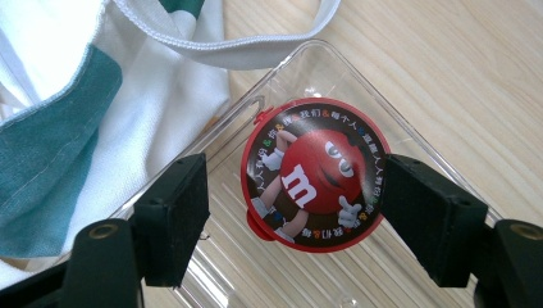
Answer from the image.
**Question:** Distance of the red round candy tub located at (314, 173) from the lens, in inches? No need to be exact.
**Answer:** about 4 in

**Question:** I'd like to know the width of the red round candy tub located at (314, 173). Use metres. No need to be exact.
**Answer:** about 0.05 m

